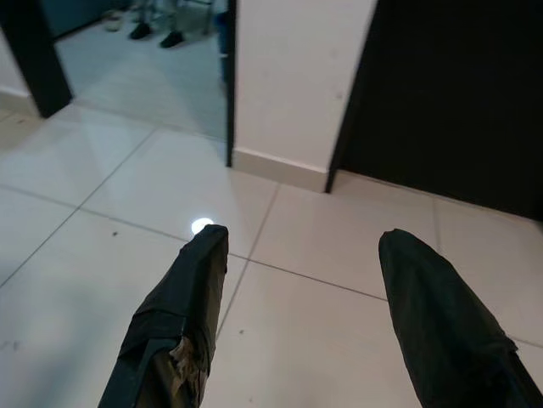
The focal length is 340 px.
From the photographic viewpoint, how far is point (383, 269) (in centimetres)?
10.7

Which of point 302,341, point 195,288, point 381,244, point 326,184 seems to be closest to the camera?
point 195,288

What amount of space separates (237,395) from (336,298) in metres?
0.333

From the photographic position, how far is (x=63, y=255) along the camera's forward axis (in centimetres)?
92.1

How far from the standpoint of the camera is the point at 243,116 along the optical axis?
3.473 ft

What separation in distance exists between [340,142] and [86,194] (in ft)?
2.642

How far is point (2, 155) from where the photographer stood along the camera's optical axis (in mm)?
1158

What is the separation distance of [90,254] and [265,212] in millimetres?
511

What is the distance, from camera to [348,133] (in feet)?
3.294

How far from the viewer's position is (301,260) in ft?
3.186

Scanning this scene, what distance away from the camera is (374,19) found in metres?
0.804

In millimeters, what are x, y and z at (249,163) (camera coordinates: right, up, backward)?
(-77, 124, -1172)

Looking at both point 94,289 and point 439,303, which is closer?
point 439,303

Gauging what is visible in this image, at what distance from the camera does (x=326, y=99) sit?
3.098 ft

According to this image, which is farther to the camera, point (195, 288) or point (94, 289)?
point (94, 289)

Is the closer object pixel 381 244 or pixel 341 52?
pixel 381 244

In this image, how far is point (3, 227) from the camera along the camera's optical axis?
0.964 m

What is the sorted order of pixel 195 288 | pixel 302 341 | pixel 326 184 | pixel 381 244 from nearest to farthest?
pixel 195 288 → pixel 381 244 → pixel 302 341 → pixel 326 184

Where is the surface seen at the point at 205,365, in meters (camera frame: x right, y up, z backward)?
(-0.015, -0.038, -0.078)

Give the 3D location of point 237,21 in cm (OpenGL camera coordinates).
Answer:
(-9.1, 45.6, -87.6)

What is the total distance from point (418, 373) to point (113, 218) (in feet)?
3.517

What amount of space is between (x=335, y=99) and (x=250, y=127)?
281 millimetres
